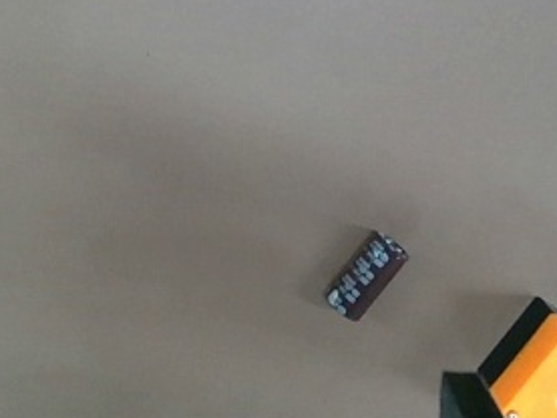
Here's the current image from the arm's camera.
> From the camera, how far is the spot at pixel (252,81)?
Estimated at 54.5 cm.
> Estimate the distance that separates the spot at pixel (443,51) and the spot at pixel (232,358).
Around 27.7 cm, point to point.
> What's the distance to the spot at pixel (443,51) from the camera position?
Approximately 54.0 cm.
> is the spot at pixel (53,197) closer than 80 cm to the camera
Yes
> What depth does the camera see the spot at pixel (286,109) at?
Approximately 55.1 cm.
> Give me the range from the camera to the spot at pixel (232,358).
About 60.6 cm.
